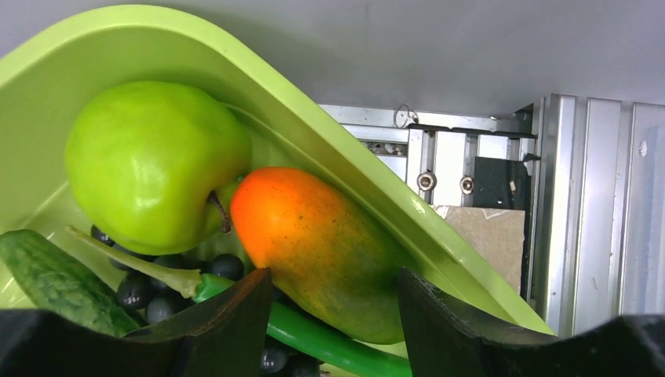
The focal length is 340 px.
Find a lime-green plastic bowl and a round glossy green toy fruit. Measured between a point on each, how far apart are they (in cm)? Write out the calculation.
Lime-green plastic bowl: pixel (121, 43), depth ≈ 13.3 cm
Round glossy green toy fruit: pixel (158, 149), depth ≈ 13.5 cm
Gap across the image ≈ 4.4 cm
Depth gap = 13.5 − 13.3 = 0.2 cm
Total distance = √(gap across the image² + depth gap²) = √(4.4² + 0.2²) = 4.4 cm
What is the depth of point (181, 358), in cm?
6.1
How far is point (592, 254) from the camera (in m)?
0.213
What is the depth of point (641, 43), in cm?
14.7
